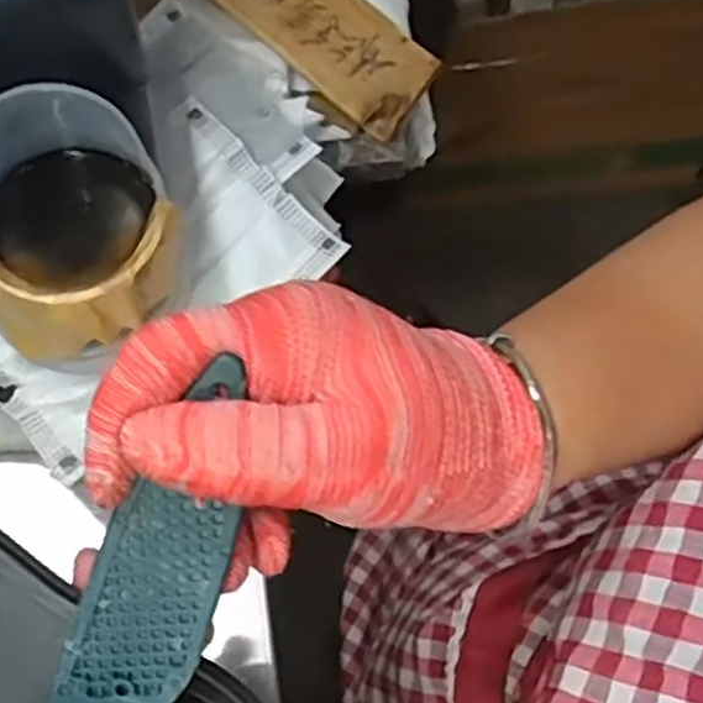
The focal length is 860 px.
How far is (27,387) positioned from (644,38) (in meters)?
0.897

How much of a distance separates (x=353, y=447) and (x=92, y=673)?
0.328ft

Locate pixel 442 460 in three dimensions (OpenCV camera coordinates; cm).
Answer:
(2.2, 2.8, 22.2)

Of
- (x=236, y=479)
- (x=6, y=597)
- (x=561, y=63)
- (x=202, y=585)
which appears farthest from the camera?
(x=561, y=63)

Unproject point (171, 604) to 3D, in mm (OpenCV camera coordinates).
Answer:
(-50, 69, 228)

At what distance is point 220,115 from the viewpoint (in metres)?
0.441

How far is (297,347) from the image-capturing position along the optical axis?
0.703 ft

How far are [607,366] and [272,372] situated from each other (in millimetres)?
114

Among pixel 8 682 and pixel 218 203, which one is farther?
pixel 218 203

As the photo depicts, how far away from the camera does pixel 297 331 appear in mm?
215

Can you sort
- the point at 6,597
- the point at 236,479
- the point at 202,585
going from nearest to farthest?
the point at 236,479
the point at 202,585
the point at 6,597

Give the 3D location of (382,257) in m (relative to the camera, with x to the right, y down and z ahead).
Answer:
(0.039, -0.137, 1.285)

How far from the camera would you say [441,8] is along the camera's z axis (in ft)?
3.130

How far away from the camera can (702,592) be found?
0.269 metres

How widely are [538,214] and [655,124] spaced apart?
0.191 meters

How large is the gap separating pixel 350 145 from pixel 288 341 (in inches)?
11.50

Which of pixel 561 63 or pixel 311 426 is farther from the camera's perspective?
pixel 561 63

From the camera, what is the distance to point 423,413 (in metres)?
0.217

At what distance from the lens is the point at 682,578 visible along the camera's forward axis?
0.275 metres

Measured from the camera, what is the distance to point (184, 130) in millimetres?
435

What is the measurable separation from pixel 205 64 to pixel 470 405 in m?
0.294

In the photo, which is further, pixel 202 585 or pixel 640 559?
pixel 640 559

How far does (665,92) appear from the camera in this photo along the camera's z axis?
114.6 centimetres
